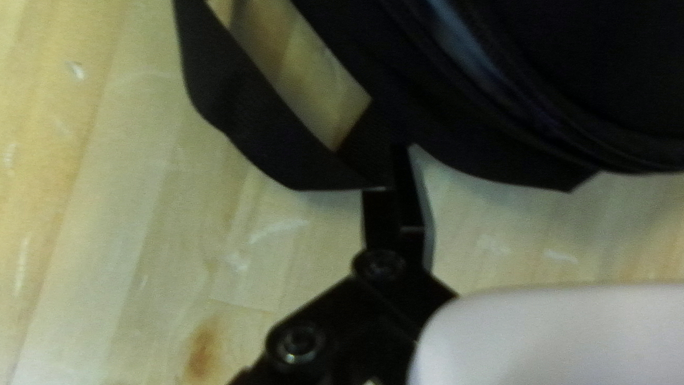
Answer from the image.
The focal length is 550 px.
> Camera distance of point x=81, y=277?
About 196 millimetres
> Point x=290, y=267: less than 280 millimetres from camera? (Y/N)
Y
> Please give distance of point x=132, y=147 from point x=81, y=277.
About 49 millimetres
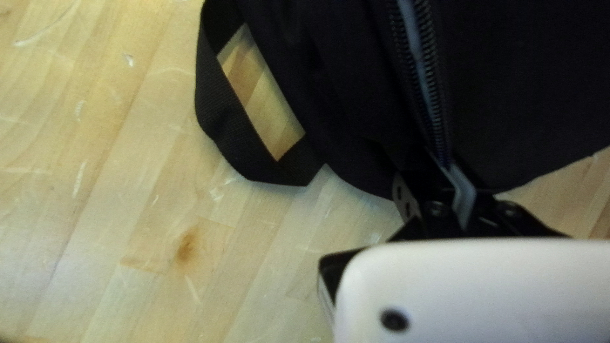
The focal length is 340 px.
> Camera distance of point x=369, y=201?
About 249 millimetres
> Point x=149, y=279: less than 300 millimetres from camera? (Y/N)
Y
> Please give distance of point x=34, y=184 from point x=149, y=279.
About 82 millimetres
